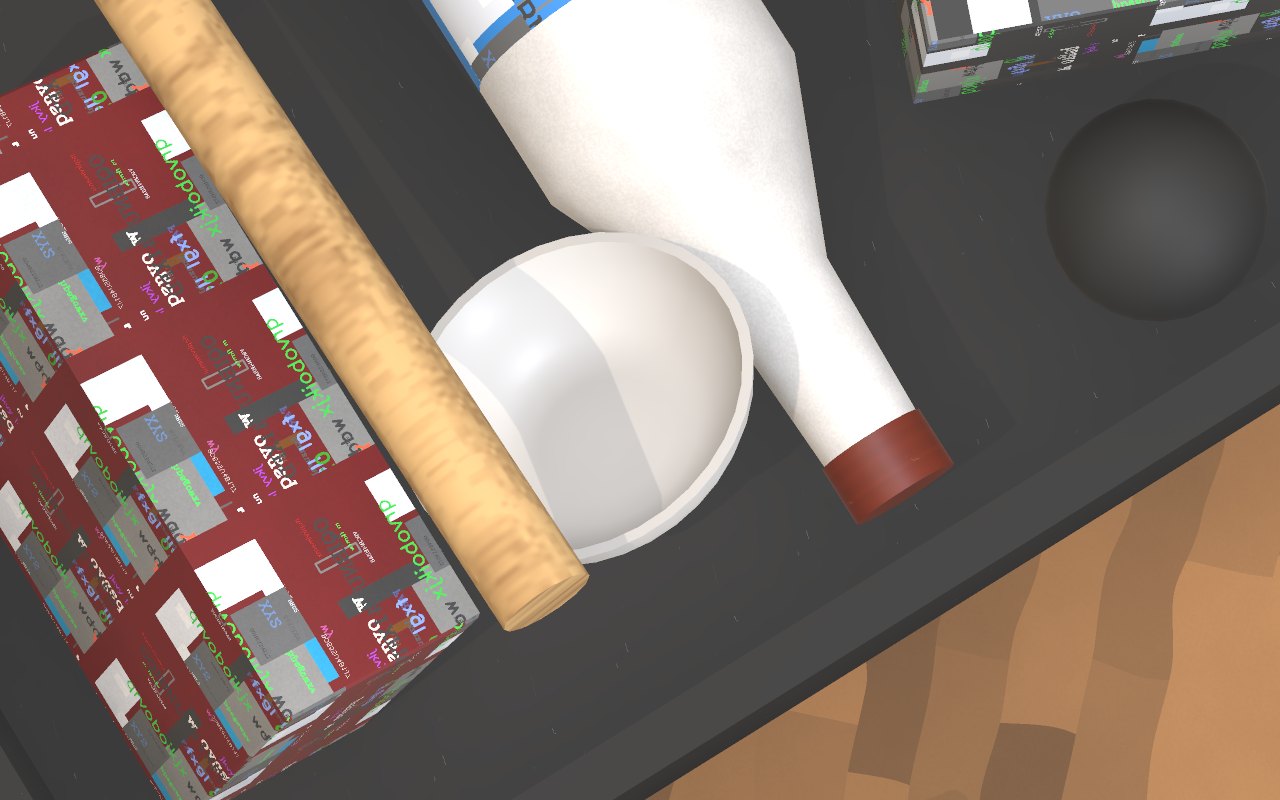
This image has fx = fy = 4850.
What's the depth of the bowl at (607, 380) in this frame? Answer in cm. 128 centimetres
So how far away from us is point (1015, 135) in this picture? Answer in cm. 132 centimetres
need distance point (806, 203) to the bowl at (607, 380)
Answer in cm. 7 centimetres
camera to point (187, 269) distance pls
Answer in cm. 123 centimetres
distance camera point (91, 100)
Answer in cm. 123 centimetres
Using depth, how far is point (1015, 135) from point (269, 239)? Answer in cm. 23 centimetres
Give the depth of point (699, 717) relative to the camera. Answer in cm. 123 centimetres
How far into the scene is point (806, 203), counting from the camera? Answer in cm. 127 centimetres
